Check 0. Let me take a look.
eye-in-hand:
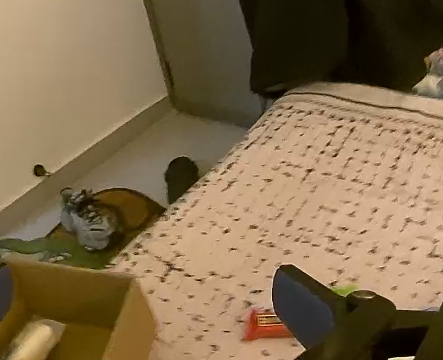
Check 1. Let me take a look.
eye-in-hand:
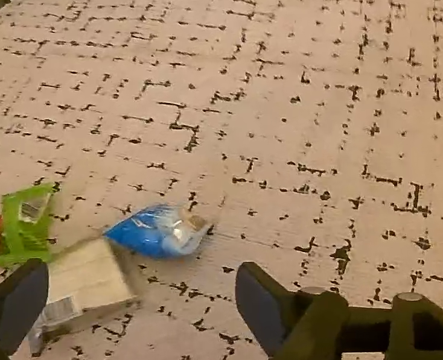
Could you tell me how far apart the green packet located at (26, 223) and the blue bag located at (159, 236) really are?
approx. 9.8cm
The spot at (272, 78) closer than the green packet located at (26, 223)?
nope
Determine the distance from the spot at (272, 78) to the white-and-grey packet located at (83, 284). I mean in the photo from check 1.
approx. 20.5cm
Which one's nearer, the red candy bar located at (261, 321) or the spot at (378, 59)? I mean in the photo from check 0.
the red candy bar located at (261, 321)
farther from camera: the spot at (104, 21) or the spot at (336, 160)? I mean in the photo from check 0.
the spot at (104, 21)
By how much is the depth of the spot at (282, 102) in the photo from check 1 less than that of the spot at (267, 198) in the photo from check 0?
23.7cm
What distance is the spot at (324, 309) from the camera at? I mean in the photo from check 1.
approx. 8.7cm
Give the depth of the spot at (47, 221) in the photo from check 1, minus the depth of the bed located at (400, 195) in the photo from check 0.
-21.9cm
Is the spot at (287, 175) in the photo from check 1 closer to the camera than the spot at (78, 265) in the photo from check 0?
yep
